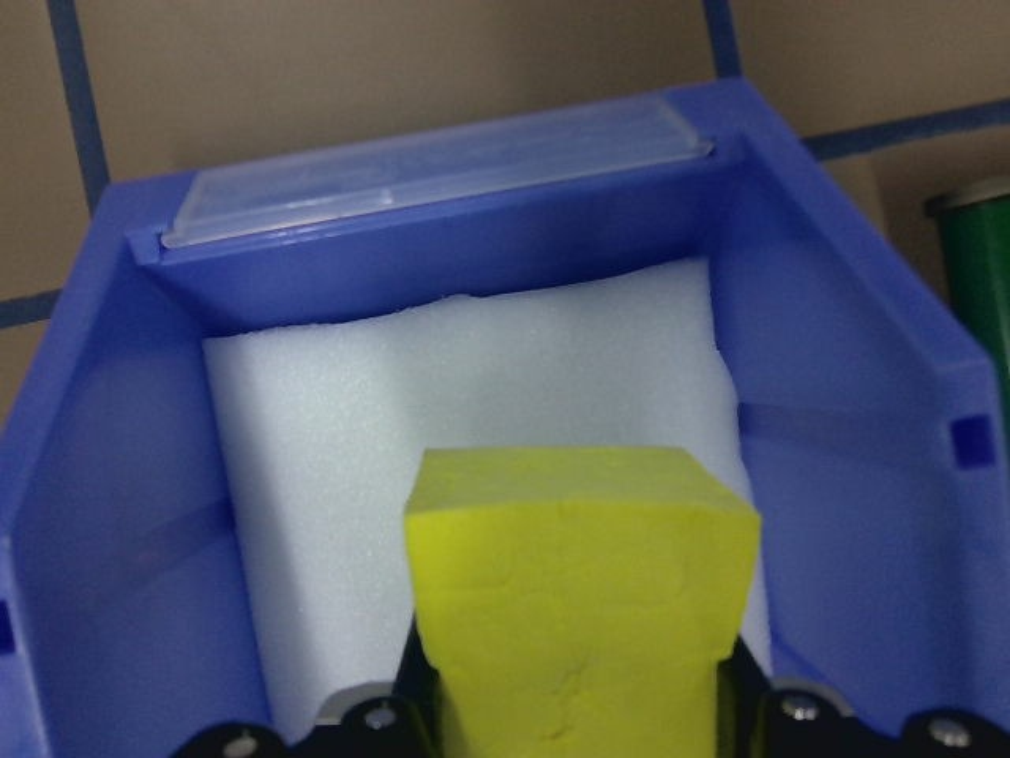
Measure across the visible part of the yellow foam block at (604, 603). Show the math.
Physical size ~ 5.8 cm
Endpoints: (417, 603), (744, 603)
Apparent size = 744 - 417 = 327 px
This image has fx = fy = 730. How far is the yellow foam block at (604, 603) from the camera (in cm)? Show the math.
Depth = focal length * physical size / apparent size = 730 * 5.8 / 327 = 12.9 cm
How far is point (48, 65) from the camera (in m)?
0.26
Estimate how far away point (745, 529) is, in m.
0.13
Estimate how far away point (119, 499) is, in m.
0.18
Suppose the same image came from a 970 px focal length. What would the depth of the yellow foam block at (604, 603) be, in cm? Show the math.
Depth = focal length * physical size / apparent size = 970 * 5.8 / 327 = 17.2 cm
